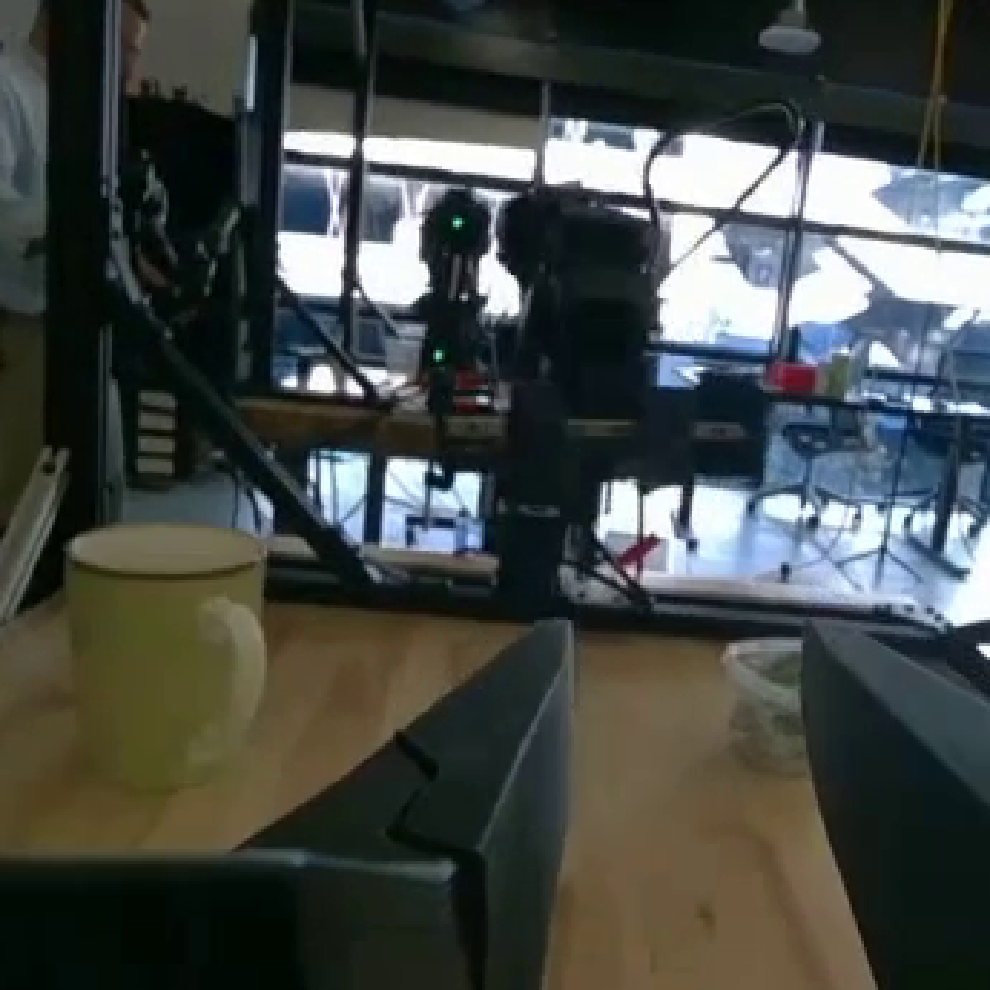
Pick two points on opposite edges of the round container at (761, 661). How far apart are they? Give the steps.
Physical size ~ 8.2 cm
Edges: (762, 640), (769, 772)
Size in the image = sqrt((769 - 762)**2 + (772 - 640)**2) = 132 px
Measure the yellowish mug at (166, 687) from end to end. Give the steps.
Physical size ~ 13.2 cm
Edges: (166, 526), (166, 787)
Size in the image = 787 - 526 = 261 px
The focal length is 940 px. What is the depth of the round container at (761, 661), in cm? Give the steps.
Depth = focal length * physical size / size in the image = 940 * 8.2 / 132 = 58.4 cm
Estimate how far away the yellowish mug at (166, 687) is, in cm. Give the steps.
Depth = focal length * physical size / size in the image = 940 * 13.2 / 261 = 47.5 cm
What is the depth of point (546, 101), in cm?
410.6
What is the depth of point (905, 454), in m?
4.383
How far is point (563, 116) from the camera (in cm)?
412.6
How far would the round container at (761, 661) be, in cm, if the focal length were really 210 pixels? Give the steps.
Depth = focal length * physical size / size in the image = 210 * 8.2 / 132 = 13.0 cm
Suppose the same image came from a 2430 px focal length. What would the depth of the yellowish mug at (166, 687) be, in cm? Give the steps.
Depth = focal length * physical size / size in the image = 2430 * 13.2 / 261 = 122.9 cm
